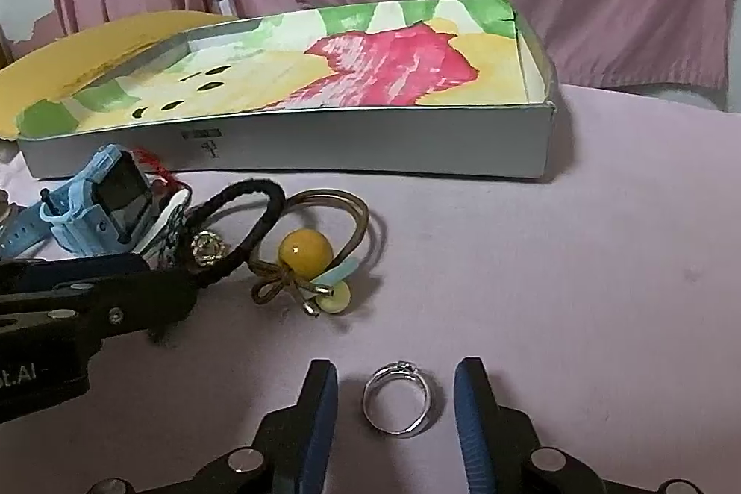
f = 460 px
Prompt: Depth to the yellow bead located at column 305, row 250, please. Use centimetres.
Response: It's roughly 14.5 centimetres from the lens.

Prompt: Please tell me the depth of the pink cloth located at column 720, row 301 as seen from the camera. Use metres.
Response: It's 0.139 metres away.

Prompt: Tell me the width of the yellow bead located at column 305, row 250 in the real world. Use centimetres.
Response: Best guess: 1.7 centimetres.

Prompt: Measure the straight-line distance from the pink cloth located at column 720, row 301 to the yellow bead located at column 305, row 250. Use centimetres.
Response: Somewhere around 15.2 centimetres.

